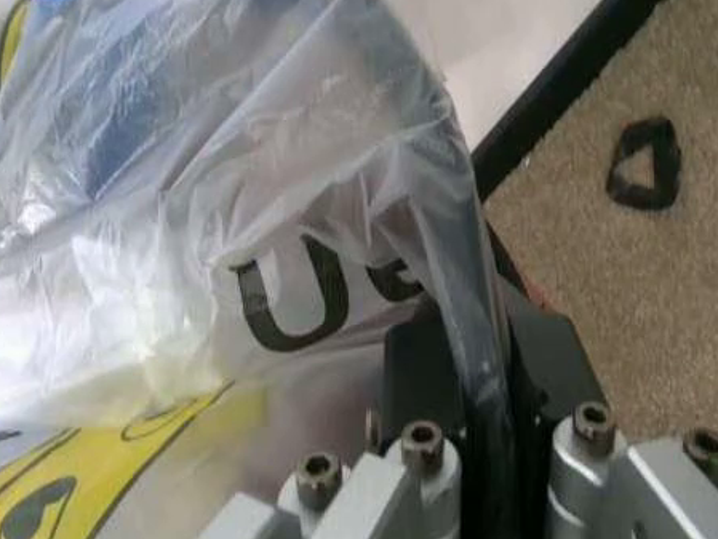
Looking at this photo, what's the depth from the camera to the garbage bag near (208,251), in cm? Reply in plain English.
It's roughly 12.3 cm from the lens.
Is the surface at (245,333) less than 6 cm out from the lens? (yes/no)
no
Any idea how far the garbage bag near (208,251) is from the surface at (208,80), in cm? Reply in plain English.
It comes to 3.0 cm.
